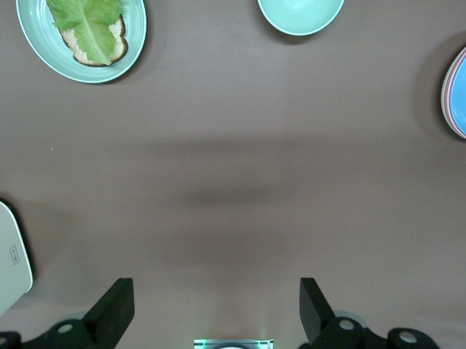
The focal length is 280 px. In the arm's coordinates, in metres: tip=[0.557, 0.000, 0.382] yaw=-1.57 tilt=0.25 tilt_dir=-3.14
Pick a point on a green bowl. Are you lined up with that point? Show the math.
Green bowl: pixel (295, 17)
Where the gripper would land: (229, 141)
Offset right in the picture ≈ 0.112 m
Offset up in the picture ≈ 0.205 m
Picture right, in the arm's axes = (cos(yaw), sin(yaw)) = (cos(-1.57), sin(-1.57)) = (0.001, -1.000)
Picture up, in the arm's axes = (-sin(yaw), cos(yaw)) = (1.000, 0.001)
Move = offset right * picture right + offset up * picture up = 0.112 * (0.001, -1.000) + 0.205 * (1.000, 0.001) = (0.205, -0.112) m
New position = tip + move = (0.557, 0.000) + (0.205, -0.112) = (0.762, -0.112) m
Distance to move = sqrt(0.205^2 + (-0.112)^2) = 0.234 m
Lined up (within 0.02 m)? 0.234 >= 0.02, so no
